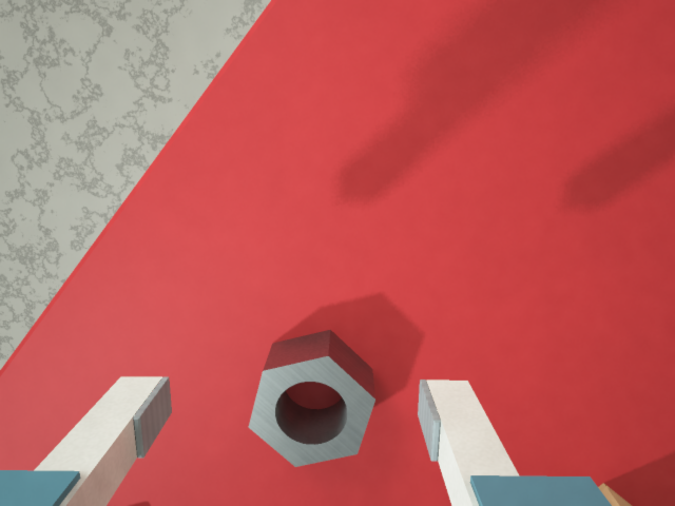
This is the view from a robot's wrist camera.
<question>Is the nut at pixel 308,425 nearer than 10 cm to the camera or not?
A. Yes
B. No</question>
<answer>B</answer>
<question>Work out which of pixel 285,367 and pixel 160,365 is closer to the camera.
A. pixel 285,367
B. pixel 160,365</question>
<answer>A</answer>
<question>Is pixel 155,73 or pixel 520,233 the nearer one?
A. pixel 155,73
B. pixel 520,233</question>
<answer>B</answer>
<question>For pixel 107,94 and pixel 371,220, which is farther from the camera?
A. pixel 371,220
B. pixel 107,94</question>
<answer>B</answer>
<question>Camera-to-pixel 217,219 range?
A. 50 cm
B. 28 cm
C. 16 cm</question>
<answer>C</answer>
